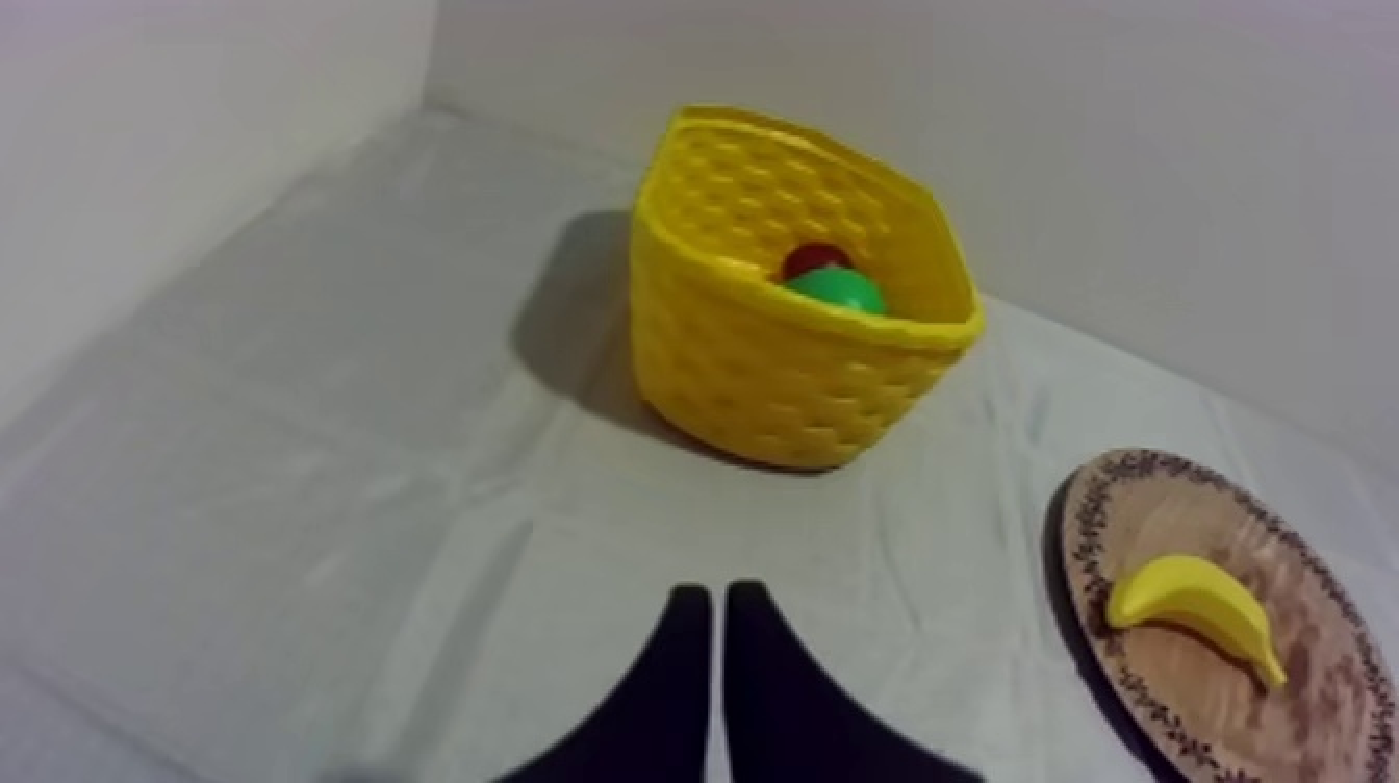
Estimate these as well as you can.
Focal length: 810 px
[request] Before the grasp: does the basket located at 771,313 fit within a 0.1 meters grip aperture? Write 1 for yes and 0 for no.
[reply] 0
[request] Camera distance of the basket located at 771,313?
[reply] The depth is 33.6 centimeters.
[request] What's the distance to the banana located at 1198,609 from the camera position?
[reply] Approximately 38.3 centimeters.
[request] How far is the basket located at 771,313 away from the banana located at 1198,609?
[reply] About 30.1 centimeters.
